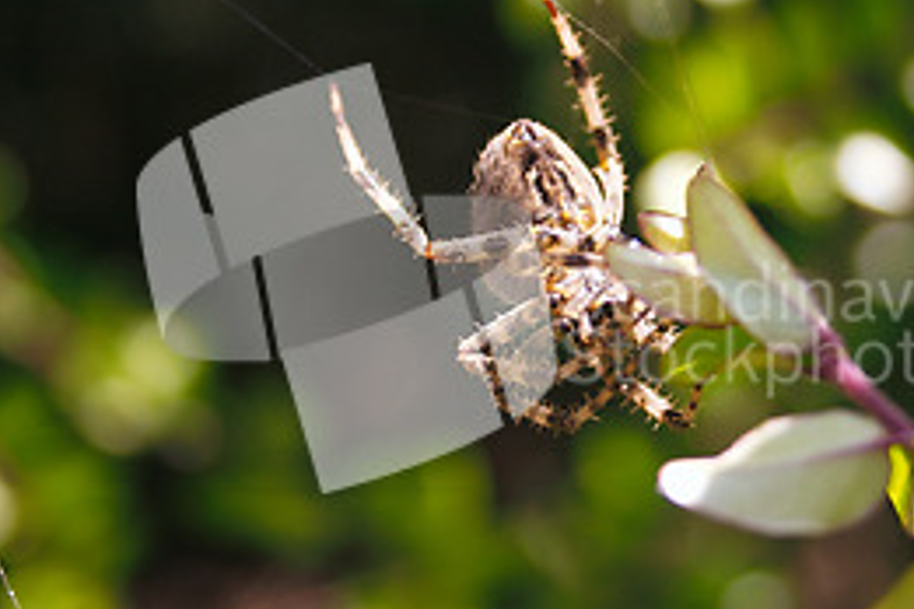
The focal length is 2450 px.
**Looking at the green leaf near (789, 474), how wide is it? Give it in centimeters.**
In reality, the green leaf near (789, 474) is 0.7 cm wide.

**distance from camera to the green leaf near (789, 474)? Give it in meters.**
From the viewpoint of this photo, the green leaf near (789, 474) is 0.140 m away.

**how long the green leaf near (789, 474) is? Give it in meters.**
The physical length of the green leaf near (789, 474) comes to roughly 0.013 m.

